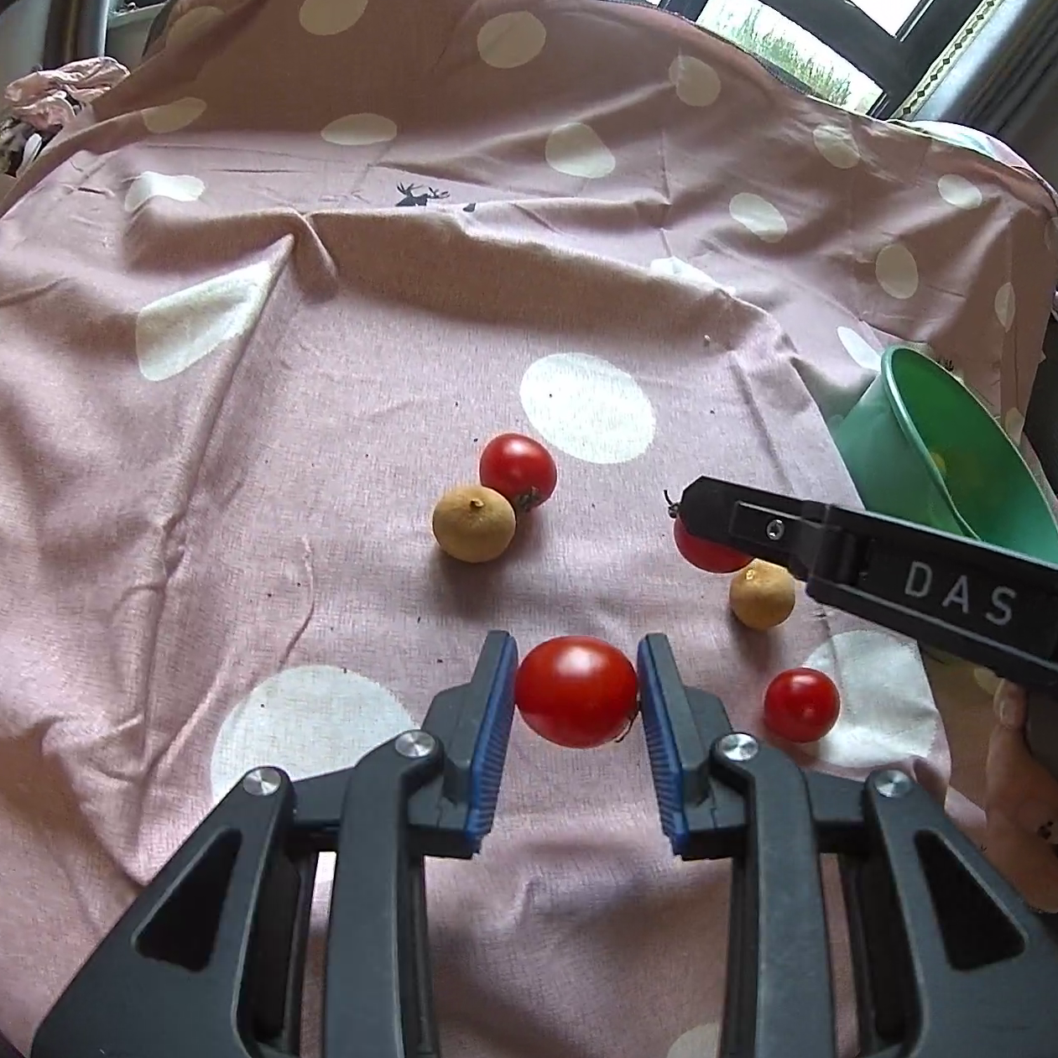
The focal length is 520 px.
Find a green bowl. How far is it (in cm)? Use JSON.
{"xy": [928, 457], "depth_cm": 18.8}
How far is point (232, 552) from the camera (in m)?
0.139
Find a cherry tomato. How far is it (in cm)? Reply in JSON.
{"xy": [574, 684], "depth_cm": 10.6}
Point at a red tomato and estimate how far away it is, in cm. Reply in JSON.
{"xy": [802, 703], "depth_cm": 16.5}
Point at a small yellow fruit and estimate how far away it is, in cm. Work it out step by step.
Position in the image: (471, 518)
Opposite edges: (432, 523), (515, 523)
Size in pixels = 515 - 432 = 83 px
Physical size ≈ 2.7 cm
Depth = focal length * physical size / size in pixels = 520 * 2.7 / 83 = 16.9 cm
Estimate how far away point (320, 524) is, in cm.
16.0
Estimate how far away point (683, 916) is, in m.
0.107
